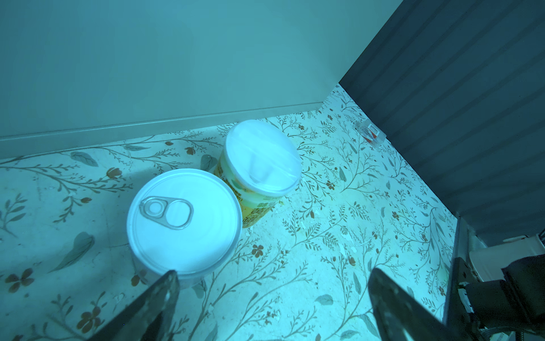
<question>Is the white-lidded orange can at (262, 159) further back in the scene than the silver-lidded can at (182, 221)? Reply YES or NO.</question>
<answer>YES</answer>
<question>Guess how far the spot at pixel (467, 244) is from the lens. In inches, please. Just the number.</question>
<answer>18.6</answer>
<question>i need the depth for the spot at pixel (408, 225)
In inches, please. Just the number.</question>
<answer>15.1</answer>
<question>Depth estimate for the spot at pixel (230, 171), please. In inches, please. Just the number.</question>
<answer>6.1</answer>
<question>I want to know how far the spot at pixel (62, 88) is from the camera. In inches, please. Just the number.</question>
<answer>5.4</answer>
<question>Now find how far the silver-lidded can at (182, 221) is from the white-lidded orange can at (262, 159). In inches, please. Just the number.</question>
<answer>3.0</answer>
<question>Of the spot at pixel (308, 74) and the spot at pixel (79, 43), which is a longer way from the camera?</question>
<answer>spot at pixel (308, 74)</answer>
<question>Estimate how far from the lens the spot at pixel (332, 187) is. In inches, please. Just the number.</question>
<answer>13.2</answer>
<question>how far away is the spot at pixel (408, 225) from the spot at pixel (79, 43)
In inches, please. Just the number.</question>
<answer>20.1</answer>
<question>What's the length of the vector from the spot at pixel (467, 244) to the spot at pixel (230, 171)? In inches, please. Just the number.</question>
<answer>24.8</answer>
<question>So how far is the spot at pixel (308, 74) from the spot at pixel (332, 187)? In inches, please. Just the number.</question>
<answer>7.2</answer>
